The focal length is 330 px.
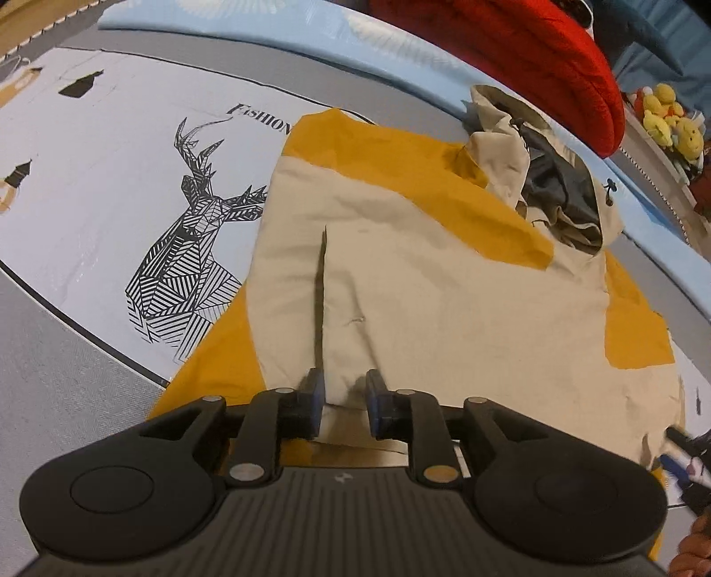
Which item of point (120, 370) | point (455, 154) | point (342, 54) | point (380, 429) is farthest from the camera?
point (342, 54)

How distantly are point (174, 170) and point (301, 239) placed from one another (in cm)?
13.8

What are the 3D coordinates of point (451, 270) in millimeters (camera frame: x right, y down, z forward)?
(76, -19, 233)

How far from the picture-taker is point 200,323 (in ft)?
0.635

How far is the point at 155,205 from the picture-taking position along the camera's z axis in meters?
0.218

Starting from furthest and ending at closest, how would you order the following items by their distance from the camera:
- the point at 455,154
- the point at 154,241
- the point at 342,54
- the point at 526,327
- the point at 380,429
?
the point at 342,54 > the point at 455,154 > the point at 526,327 > the point at 154,241 > the point at 380,429

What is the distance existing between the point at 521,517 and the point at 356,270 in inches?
6.71

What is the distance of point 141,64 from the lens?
0.288 m

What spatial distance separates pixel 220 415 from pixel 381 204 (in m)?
0.183

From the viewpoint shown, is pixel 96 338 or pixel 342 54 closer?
pixel 96 338

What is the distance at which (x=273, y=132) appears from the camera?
28.5 centimetres

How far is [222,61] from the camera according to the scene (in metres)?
0.325

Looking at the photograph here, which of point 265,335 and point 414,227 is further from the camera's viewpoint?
point 414,227

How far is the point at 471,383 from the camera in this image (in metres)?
0.211

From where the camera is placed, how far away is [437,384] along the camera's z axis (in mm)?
201

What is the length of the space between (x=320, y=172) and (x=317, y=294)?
96 millimetres

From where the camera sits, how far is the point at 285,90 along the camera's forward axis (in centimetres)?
32.3

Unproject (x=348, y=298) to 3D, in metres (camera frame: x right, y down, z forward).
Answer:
(0.000, 0.002, 0.193)

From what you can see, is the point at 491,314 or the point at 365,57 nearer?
the point at 491,314

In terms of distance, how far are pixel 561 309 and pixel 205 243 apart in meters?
0.309

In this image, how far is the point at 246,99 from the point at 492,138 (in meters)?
0.257

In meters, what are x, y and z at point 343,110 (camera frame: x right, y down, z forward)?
(-0.005, -0.210, 0.331)

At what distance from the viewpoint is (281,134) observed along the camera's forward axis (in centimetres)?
28.7
